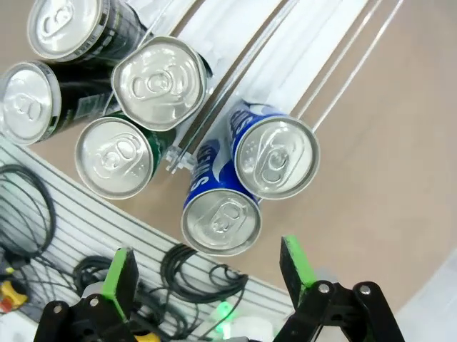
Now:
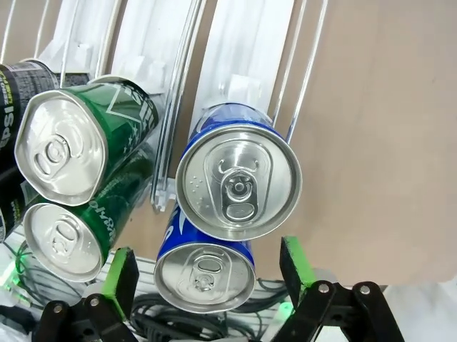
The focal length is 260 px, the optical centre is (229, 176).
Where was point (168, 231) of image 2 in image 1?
[202, 180]
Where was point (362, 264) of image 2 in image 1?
hidden
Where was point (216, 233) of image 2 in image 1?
[249, 187]
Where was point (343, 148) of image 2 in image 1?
[329, 175]
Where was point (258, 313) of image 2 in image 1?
[197, 306]
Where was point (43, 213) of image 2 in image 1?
[111, 127]
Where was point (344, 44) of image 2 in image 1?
[358, 96]
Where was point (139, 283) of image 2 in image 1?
[96, 243]
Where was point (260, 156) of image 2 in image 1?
[298, 144]
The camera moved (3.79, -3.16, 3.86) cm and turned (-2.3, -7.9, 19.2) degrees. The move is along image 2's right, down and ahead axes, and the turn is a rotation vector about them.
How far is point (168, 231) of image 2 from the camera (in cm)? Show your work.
Match in image 1: (202, 180)
Lens distortion: small
With the camera's turn undone = (202, 180) rotated by (2.3, 7.9, -19.2) degrees = (238, 172)
Shift in x = 238 - 168 = 70 px
Pixels from centre = 238 - 229 = 9 px
Depth = (focal length × move right - pixels from centre × move ahead) / shift = (260 × 3.79 - 9 × 3.86) / 70 = (985.4 - 34.74) / 70 = 950.66 / 70 = 13.6 cm
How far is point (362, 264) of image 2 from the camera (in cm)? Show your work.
Match in image 1: hidden, so can't triangulate
Estimated depth ≈ 30.9 cm
